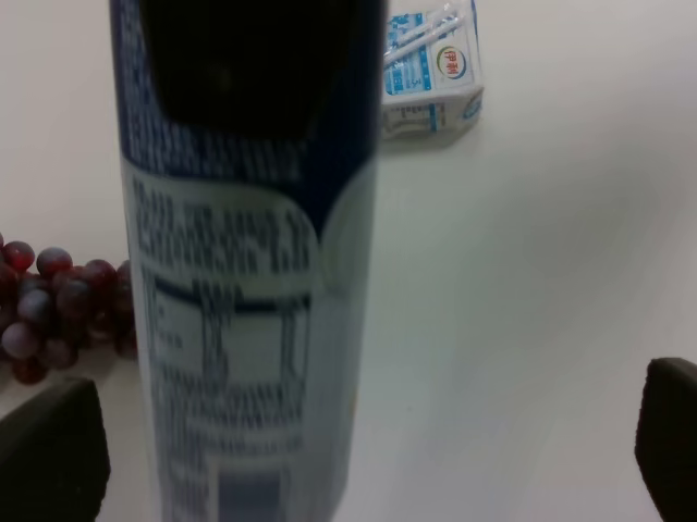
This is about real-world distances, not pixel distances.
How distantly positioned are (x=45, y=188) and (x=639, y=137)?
0.377 metres

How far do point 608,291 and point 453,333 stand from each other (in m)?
0.086

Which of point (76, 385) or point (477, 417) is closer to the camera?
point (76, 385)

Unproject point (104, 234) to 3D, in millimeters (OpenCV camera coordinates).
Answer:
(-160, -18, 431)

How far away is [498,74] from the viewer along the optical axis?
1.365ft

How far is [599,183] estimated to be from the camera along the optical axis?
0.384 m

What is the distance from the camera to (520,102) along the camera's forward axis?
1.340 feet

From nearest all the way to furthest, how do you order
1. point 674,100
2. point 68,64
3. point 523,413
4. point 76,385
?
point 76,385, point 523,413, point 674,100, point 68,64

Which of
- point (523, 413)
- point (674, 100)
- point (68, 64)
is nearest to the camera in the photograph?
point (523, 413)

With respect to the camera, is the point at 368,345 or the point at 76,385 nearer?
the point at 76,385

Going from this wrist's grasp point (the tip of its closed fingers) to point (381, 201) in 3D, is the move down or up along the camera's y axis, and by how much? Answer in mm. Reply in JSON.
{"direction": "up", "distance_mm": 65}

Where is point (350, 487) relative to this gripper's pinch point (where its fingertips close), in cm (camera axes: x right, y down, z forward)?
(-0.5, 9.3, 23.8)

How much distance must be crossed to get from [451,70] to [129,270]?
21.4 cm

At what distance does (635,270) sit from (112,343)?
296 mm

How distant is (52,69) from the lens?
0.477m

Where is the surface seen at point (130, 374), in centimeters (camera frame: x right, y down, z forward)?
(-13.2, 6.7, 39.9)

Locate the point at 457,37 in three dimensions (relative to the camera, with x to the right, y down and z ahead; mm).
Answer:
(60, -128, 378)

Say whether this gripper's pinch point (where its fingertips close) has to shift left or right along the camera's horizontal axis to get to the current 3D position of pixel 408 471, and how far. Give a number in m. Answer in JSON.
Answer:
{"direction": "right", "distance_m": 0.027}

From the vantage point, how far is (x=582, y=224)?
37.8 centimetres

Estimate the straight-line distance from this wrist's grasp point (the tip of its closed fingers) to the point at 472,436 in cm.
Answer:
25.2

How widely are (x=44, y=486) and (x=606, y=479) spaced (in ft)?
1.003

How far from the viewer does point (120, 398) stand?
395mm

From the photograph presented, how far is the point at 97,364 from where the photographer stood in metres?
0.404

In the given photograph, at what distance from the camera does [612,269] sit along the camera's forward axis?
14.49 inches

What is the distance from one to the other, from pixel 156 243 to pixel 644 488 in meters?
0.323

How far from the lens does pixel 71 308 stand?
0.349 m
